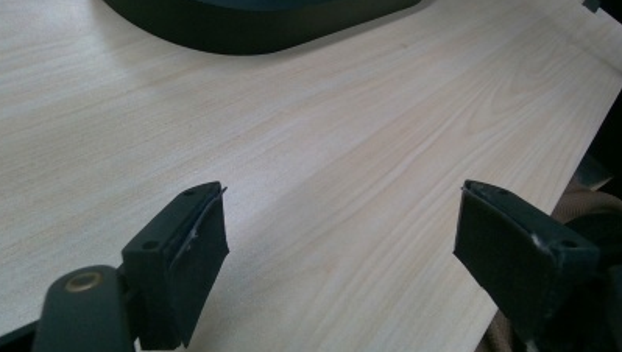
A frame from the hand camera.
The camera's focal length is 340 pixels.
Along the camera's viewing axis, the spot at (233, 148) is 16 cm out.
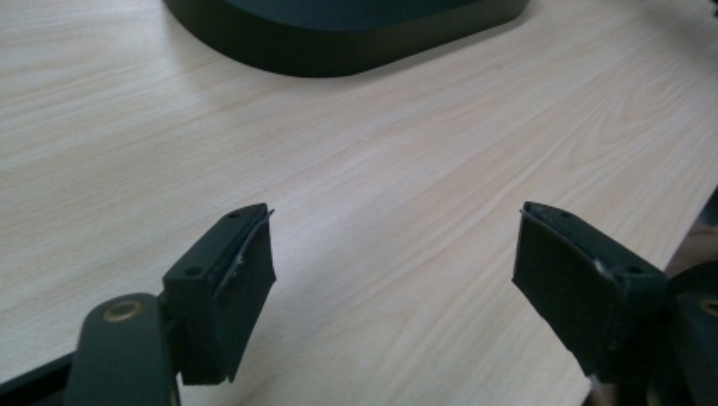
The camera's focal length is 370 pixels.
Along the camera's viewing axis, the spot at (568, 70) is 27 cm out.
